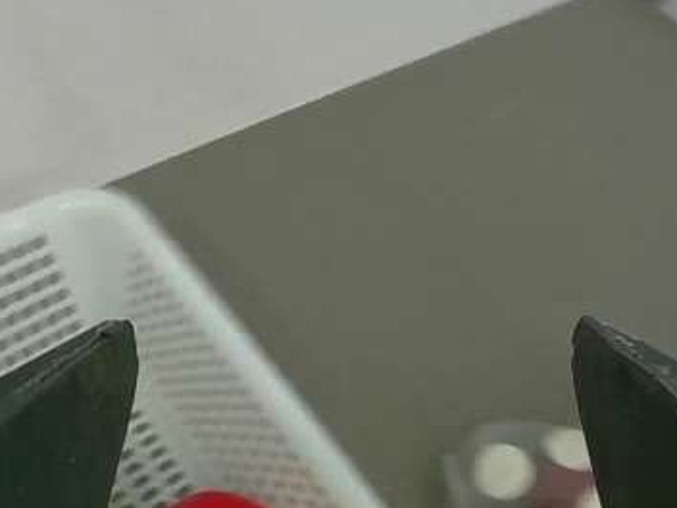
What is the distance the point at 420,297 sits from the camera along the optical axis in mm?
525

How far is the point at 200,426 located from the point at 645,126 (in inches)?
18.25

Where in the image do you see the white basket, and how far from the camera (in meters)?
(218, 347), 0.394 meters

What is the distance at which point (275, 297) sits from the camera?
51.4 centimetres

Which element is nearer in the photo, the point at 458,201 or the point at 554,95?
the point at 458,201

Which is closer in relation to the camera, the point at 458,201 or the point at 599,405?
the point at 599,405

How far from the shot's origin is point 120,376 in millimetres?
141

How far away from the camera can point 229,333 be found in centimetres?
38.8

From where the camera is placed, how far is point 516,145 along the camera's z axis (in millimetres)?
623

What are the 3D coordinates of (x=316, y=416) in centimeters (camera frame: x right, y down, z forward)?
(-1.4, 10.0, 46.5)

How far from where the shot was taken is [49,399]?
0.358ft

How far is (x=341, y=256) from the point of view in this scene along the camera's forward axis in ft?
1.770

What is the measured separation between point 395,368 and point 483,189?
0.178 metres

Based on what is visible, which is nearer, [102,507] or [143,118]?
[102,507]

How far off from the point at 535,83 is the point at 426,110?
0.114 m

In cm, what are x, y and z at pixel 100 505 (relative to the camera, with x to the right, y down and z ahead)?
(-4.1, 4.4, 13.1)

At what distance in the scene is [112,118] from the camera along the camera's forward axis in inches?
20.69

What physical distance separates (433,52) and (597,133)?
0.163 meters
